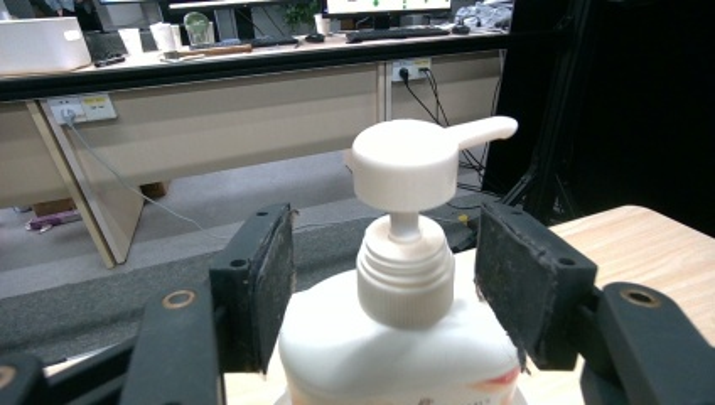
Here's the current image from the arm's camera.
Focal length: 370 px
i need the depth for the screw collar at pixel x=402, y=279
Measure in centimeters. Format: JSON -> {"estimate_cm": 12.4}
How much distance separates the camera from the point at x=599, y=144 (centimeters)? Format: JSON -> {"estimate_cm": 120.5}
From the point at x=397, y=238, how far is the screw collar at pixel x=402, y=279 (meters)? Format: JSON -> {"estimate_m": 0.016}
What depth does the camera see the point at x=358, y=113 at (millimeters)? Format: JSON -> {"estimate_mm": 1525}
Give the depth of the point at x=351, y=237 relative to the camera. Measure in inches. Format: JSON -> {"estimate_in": 60.7}
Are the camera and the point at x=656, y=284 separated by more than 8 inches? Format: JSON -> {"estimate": true}
